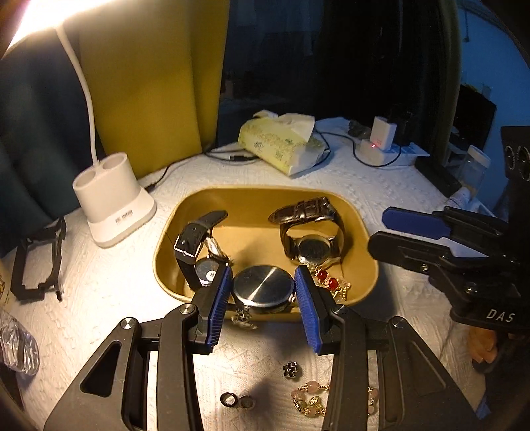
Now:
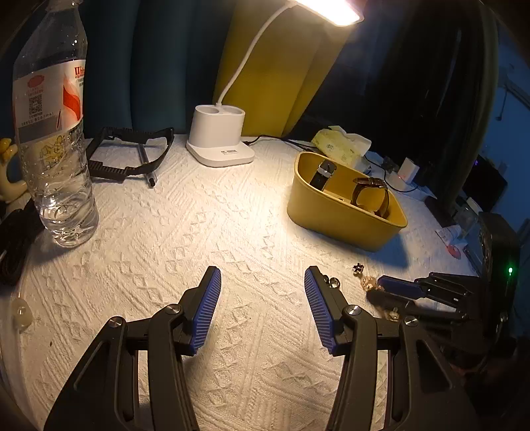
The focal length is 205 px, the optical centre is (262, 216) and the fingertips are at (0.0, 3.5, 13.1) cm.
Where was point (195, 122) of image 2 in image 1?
[79, 199]
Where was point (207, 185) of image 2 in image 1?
[102, 279]
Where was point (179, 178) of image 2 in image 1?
[79, 278]
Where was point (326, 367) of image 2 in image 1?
out of view
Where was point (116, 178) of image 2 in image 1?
[38, 297]
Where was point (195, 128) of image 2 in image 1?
[82, 204]
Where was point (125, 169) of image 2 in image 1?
[39, 287]
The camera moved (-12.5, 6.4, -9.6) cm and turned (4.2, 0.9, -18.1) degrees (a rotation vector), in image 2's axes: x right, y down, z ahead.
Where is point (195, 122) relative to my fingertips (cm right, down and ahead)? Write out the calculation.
Same point in image 1: (79, 199)
Lens distortion: too large to triangulate
Estimated depth ≈ 28.3 cm
Right of the camera ≈ -10.5 cm
Down from the camera ≈ -14.6 cm
From the fingertips = (right, down, depth) − fingertips = (-10.5, -14.6, 28.3) − (0.0, 3.5, 13.1) = (-10.5, -18.1, 15.2) cm
Between the fingers? no
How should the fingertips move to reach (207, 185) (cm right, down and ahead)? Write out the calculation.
Same point in image 1: (102, 279)
Lens distortion: too large to triangulate
Estimated depth ≈ 25.4 cm
Right of the camera ≈ -7.1 cm
Down from the camera ≈ -4.0 cm
From the fingertips = (right, down, depth) − fingertips = (-7.1, -4.0, 25.4) − (0.0, 3.5, 13.1) = (-7.1, -7.5, 12.3) cm
Between the fingers? no
